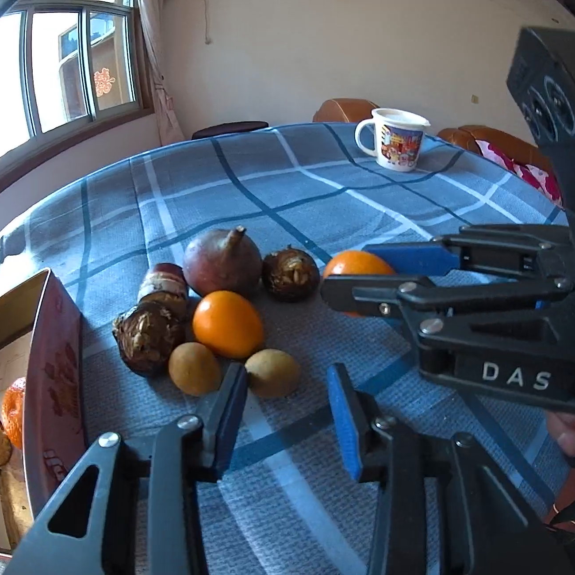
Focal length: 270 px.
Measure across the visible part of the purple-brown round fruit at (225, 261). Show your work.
Actual size ~ 4.9 cm
Edges: (183, 259), (262, 264)
Size in pixels = sqrt((262 - 183)**2 + (264 - 259)**2) = 79 px
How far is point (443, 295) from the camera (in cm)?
7.5
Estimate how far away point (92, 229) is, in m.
0.263
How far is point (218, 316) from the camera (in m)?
0.134
